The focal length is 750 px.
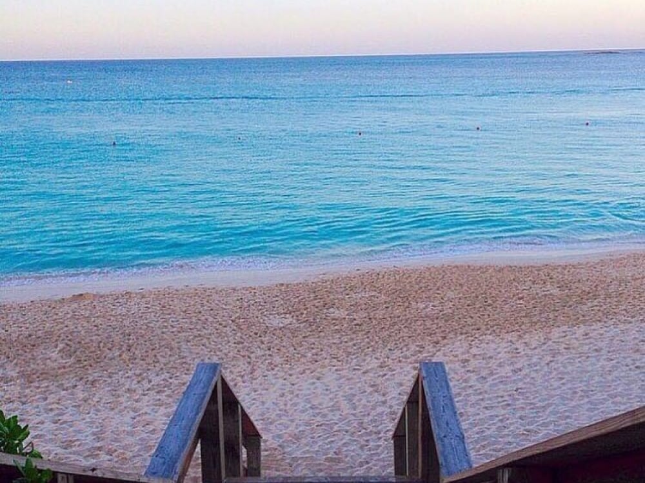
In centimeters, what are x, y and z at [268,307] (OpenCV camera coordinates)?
(-91, 112, 1263)

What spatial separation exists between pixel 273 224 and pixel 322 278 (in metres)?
6.78

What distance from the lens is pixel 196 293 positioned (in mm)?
14078

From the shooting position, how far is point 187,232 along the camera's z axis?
2114cm

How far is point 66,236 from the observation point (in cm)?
2064

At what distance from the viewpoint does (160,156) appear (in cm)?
3612

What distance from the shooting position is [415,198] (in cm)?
2533

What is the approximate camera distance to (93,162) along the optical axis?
111 feet

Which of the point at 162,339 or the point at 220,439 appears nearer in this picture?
the point at 220,439

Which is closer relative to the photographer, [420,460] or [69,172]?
[420,460]

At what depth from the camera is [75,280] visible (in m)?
16.7

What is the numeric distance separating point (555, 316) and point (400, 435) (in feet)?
24.3

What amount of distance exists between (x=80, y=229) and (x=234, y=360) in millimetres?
13258

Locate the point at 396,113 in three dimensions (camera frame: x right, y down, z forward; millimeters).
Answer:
(5804, -10025, 58219)

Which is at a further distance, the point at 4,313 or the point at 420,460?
the point at 4,313

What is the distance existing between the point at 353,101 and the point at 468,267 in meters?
57.0

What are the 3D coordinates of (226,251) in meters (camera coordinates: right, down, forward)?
(-2.47, 0.26, 19.28)

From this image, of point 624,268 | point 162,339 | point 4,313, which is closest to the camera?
point 162,339

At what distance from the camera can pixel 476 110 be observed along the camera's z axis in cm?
5925

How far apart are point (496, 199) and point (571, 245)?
6.01 meters

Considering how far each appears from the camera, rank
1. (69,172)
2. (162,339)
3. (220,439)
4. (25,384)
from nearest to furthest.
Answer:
(220,439)
(25,384)
(162,339)
(69,172)

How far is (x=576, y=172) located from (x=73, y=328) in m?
23.8

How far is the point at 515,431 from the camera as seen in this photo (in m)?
7.23
